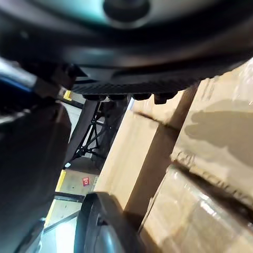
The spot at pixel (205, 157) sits 15.6 centimetres from the camera.
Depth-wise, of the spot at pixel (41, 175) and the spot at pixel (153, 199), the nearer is the spot at pixel (41, 175).
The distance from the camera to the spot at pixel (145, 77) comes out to 6.5 centimetres.
